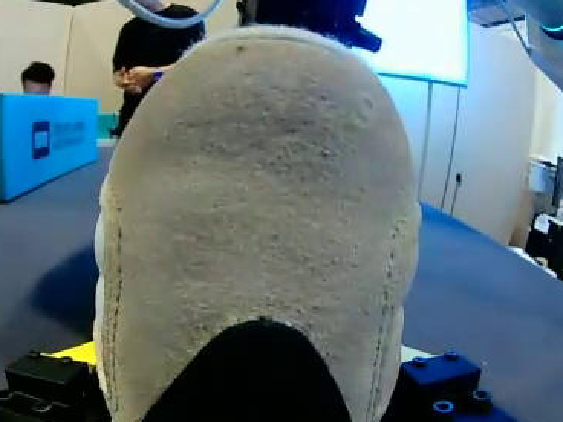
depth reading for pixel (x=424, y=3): 130.8cm
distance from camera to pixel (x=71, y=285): 17.5cm
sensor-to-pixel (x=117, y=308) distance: 6.6cm
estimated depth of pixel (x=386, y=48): 149.0cm
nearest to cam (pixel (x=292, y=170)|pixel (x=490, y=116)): pixel (x=292, y=170)
